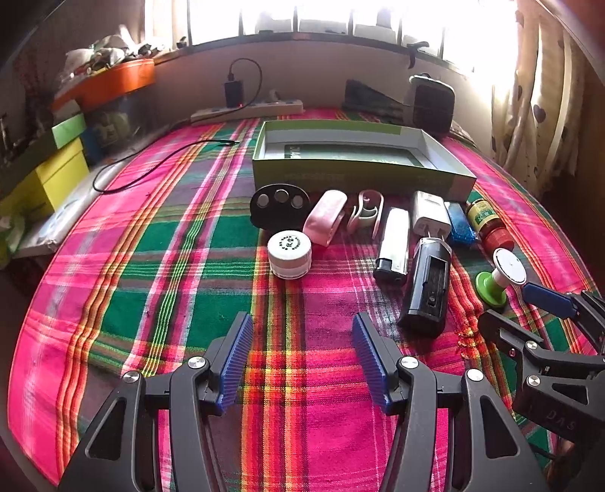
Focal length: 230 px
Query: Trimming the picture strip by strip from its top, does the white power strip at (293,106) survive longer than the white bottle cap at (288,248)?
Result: No.
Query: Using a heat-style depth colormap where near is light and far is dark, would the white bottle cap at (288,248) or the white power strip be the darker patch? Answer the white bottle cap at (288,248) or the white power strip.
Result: The white power strip.
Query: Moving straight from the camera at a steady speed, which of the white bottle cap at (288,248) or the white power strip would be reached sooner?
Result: The white bottle cap.
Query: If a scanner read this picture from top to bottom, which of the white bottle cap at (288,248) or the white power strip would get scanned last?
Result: The white bottle cap.
